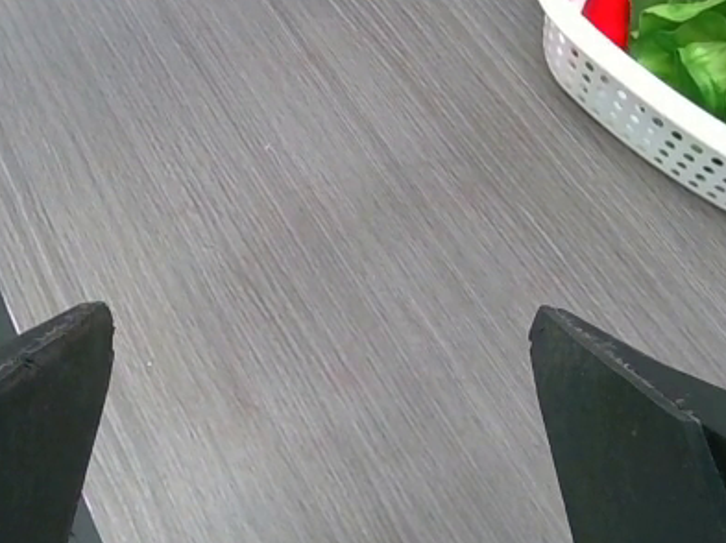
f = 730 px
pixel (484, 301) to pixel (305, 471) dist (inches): 5.1
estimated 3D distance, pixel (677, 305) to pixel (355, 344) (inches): 6.8
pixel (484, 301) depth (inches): 15.6
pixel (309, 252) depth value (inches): 16.0
